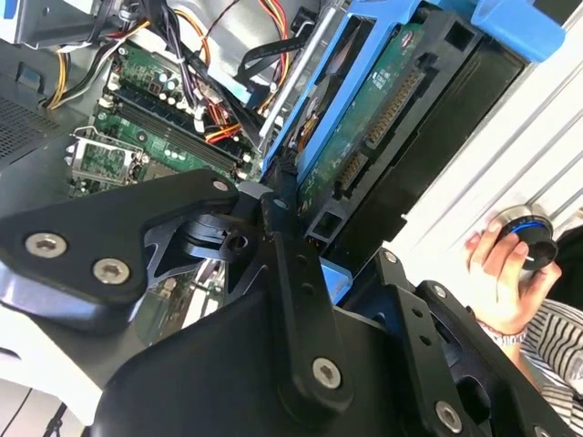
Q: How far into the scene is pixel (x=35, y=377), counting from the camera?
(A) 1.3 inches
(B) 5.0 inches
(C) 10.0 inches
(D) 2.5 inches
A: (D)
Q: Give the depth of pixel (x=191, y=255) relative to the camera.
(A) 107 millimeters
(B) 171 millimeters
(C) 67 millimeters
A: (A)
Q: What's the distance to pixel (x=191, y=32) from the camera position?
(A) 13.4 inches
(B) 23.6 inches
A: (A)
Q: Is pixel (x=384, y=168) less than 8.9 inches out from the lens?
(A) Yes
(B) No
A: (A)
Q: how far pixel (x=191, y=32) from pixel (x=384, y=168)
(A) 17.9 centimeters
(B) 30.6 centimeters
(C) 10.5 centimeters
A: (B)
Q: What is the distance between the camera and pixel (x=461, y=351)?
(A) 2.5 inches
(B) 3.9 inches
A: (B)
